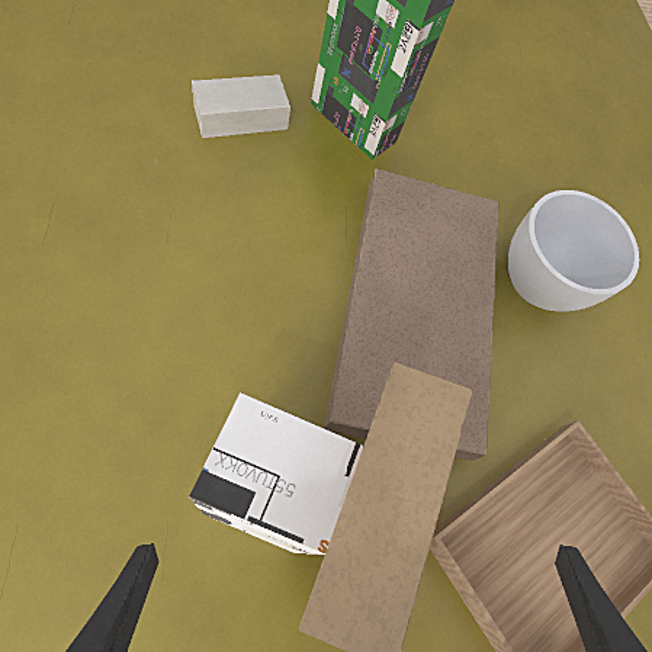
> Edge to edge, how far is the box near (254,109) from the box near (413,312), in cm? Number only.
7.9
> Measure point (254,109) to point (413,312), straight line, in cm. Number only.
18.8
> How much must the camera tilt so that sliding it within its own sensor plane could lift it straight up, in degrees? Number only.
66
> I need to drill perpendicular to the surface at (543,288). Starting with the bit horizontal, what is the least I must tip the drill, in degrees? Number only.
5
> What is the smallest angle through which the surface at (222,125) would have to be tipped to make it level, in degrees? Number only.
90
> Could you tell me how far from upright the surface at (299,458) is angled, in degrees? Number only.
90
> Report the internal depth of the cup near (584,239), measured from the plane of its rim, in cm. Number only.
5.4
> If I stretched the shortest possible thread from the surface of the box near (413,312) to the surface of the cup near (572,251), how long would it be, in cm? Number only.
1.0
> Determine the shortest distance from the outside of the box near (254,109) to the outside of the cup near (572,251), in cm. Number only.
18.8
